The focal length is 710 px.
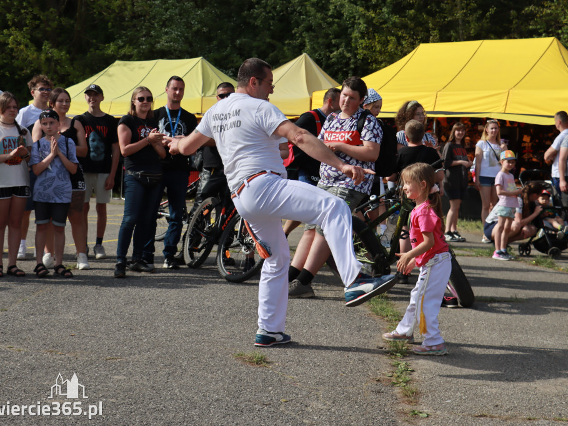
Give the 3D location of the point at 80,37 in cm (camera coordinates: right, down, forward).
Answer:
(-942, -813, 3283)

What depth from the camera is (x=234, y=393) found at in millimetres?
3831

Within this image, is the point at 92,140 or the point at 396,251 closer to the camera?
the point at 396,251

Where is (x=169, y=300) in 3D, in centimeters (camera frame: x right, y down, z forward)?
(-102, 77, 626)

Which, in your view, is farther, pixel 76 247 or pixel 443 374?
pixel 76 247

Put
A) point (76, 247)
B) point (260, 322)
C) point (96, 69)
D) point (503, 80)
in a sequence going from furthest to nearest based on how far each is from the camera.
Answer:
point (96, 69), point (503, 80), point (76, 247), point (260, 322)

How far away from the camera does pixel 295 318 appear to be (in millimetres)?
5695

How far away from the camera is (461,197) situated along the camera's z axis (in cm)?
1266

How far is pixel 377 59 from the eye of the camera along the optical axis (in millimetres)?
29694

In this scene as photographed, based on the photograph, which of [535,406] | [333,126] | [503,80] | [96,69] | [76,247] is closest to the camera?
[535,406]

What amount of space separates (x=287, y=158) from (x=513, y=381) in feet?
12.5

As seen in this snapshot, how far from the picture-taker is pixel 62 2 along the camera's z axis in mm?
32272

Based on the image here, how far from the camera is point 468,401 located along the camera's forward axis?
12.5ft

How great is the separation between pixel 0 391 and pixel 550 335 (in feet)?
12.8

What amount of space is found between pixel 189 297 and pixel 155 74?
16019 millimetres

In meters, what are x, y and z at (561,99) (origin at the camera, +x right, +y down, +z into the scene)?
(5.26, -2.16, 13.40)

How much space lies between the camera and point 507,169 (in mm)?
10173

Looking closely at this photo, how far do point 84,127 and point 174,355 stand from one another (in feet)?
14.7

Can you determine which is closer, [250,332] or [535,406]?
[535,406]

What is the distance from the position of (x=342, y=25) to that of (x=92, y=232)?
2332 centimetres

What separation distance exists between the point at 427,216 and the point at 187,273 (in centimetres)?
362

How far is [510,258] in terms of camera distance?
32.5ft

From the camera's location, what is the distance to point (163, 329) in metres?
5.19
